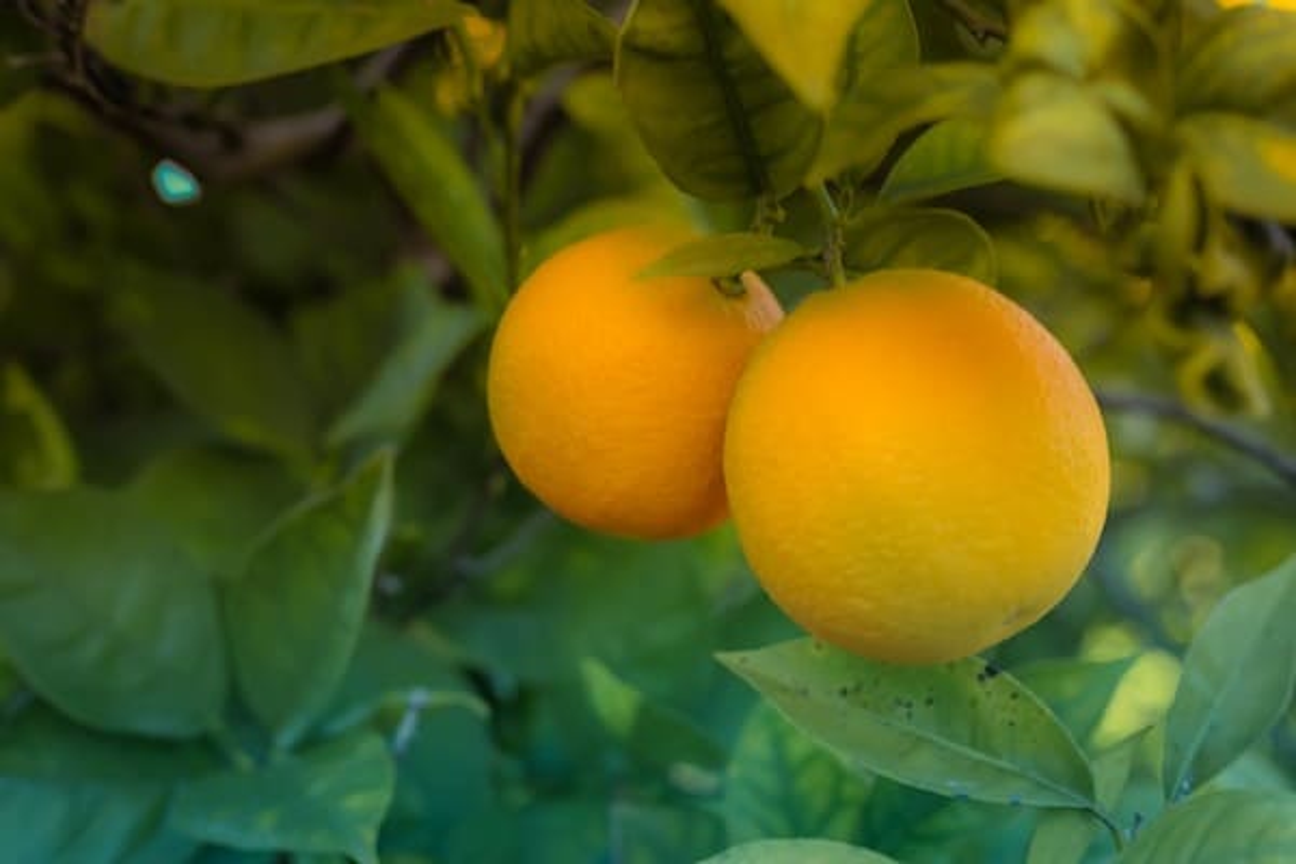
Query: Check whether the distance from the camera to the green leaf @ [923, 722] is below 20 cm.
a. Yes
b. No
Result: b. No
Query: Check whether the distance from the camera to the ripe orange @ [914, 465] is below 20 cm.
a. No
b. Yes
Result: a. No
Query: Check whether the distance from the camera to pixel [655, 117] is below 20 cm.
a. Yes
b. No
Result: b. No
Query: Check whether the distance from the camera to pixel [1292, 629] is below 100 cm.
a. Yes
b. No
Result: a. Yes
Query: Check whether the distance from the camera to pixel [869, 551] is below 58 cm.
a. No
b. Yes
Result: b. Yes
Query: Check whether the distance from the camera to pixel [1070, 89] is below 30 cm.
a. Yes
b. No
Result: b. No
